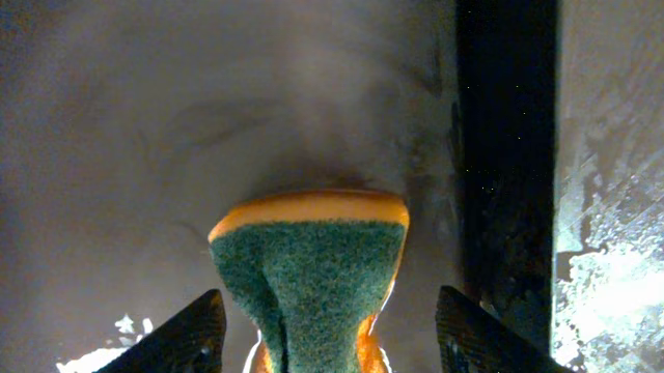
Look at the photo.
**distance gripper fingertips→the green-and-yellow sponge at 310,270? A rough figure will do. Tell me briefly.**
Something like 1 cm.

